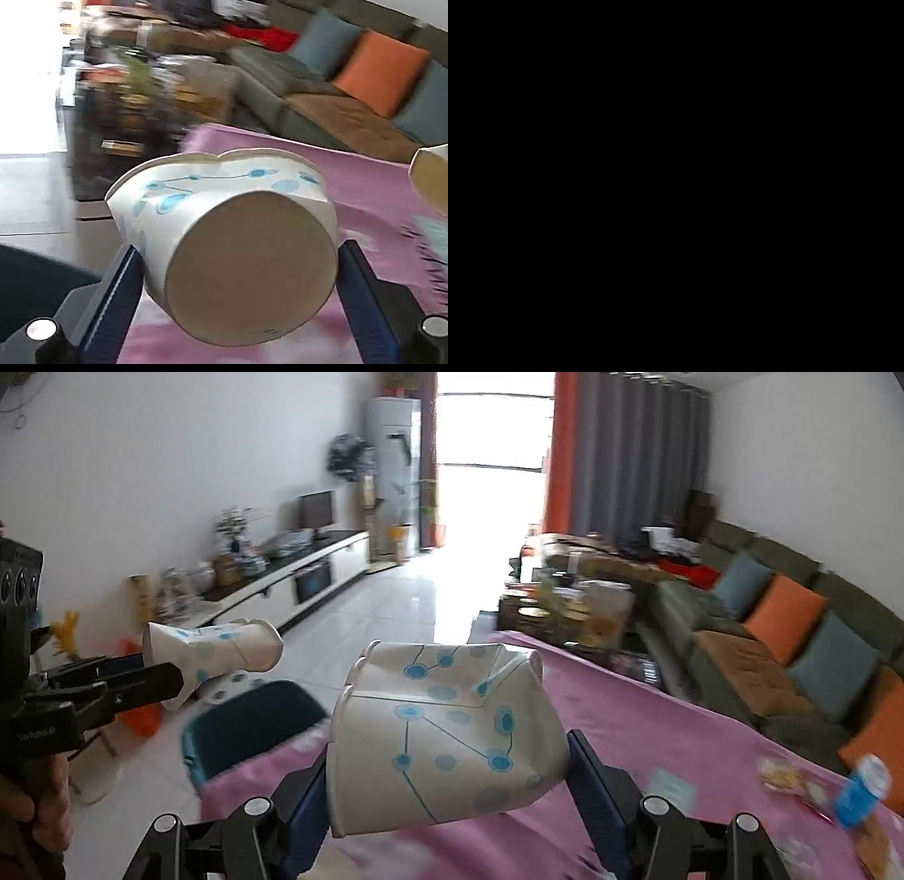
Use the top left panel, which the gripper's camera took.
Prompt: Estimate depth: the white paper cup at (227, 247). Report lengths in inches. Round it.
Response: 4 in.

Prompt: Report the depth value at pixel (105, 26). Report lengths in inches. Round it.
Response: 87 in.

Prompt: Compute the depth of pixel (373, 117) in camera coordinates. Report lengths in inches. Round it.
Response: 70 in.

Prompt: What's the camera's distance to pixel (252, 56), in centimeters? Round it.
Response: 225 cm.

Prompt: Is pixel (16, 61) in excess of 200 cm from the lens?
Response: Yes.

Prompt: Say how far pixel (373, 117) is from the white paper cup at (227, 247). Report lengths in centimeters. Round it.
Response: 184 cm.

